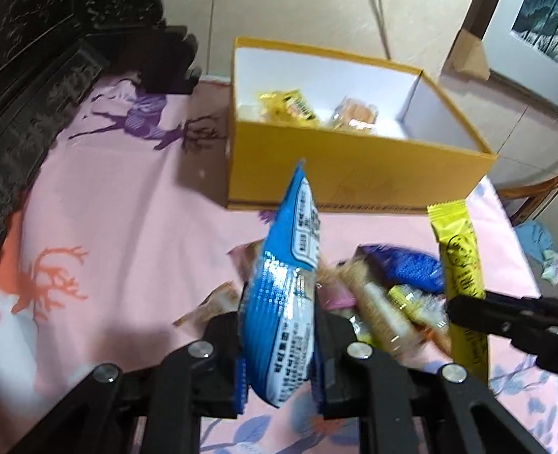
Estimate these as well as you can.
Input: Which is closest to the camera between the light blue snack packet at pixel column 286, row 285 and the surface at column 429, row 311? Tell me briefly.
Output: The light blue snack packet at pixel column 286, row 285, I think.
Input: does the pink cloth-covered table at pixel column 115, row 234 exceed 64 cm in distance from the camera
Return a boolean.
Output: false
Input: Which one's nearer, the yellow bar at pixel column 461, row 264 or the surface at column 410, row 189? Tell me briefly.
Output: I'd say the yellow bar at pixel column 461, row 264.
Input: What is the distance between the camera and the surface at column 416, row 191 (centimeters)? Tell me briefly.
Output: 35.6 cm from the camera.
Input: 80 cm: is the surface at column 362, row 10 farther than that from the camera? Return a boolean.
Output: false
